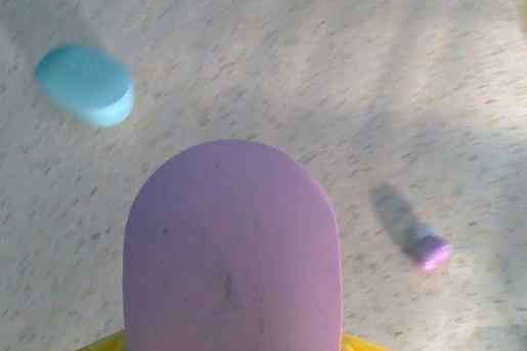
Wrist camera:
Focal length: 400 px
Q1. will need to grip the light-blue oval case at <84, 82>, how wide is it
1. 12 centimetres 2. 3 centimetres 3. 7 centimetres 4. 4 centimetres
A1. 4.

Q2. How long would a straight line from the tiny lilac earbud at <432, 249> to the light-blue oval case at <84, 82> be?
1. 10 centimetres 2. 22 centimetres 3. 5 centimetres
A2. 2.

Q3. Depth reading at the light-blue oval case at <84, 82>?
1. 23 centimetres 2. 14 centimetres
A3. 1.

Q4. Estimate the physical length of the light-blue oval case at <84, 82> from the picture.
1. 13 centimetres 2. 6 centimetres 3. 3 centimetres
A4. 2.

Q5. Give me the depth of the tiny lilac earbud at <432, 249>.
1. 22 centimetres 2. 36 centimetres 3. 58 centimetres
A5. 1.

